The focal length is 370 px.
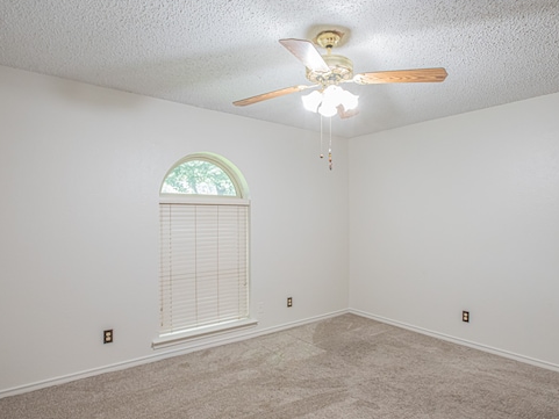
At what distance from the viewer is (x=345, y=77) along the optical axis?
87.4 inches

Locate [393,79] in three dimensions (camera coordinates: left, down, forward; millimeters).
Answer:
(-634, -719, 1995)

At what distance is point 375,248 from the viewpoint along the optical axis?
449 centimetres

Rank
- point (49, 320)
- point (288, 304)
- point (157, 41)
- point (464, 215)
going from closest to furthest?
point (157, 41) → point (49, 320) → point (464, 215) → point (288, 304)

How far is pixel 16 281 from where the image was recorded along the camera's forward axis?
111 inches

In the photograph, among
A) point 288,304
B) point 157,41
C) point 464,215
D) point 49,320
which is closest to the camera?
point 157,41

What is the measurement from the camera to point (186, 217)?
3.64 metres

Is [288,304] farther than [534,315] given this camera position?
Yes

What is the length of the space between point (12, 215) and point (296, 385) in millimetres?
2404

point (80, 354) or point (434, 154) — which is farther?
point (434, 154)

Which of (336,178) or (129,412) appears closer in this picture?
(129,412)

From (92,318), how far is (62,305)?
9.6 inches

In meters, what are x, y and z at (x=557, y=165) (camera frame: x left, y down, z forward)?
(-2.34, -0.37, 2.91)

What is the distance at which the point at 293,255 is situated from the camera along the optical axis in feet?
14.1

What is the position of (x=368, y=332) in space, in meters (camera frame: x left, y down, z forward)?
(-0.99, 1.36, 3.98)

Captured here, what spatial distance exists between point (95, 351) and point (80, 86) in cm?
211

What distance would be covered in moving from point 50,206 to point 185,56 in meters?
1.53

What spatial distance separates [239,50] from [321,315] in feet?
10.7

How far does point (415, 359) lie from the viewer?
3.21 m

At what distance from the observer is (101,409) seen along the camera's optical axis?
8.40 ft

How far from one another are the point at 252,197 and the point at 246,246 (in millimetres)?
527

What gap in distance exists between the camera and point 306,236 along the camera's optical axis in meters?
4.40

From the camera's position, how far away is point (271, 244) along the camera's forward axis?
13.5 ft
